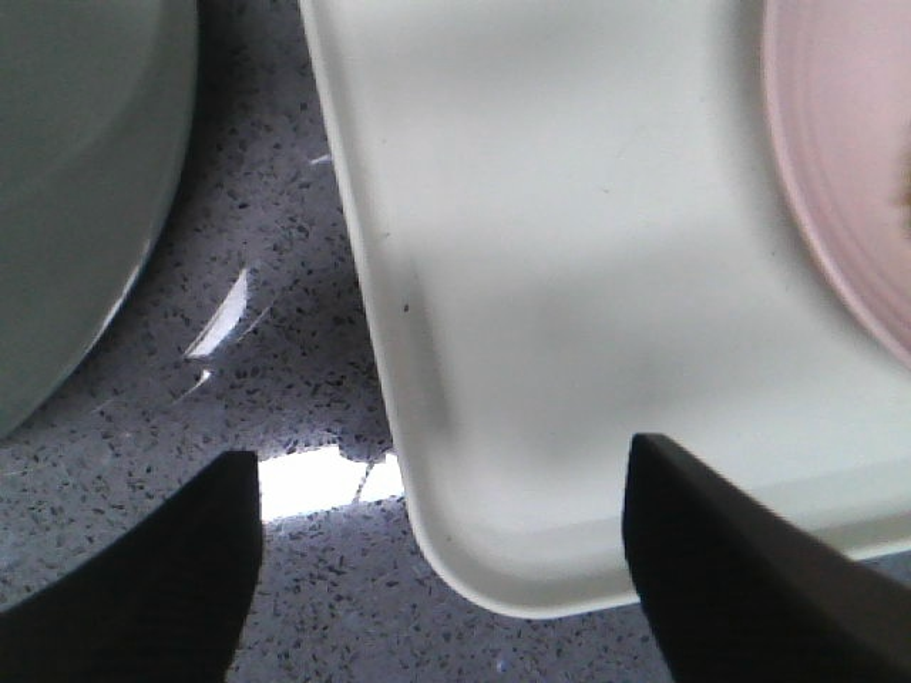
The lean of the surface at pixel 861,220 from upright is 73 degrees.
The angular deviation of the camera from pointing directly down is 3 degrees.
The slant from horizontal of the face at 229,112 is 0 degrees.
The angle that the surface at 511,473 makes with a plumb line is 81 degrees.
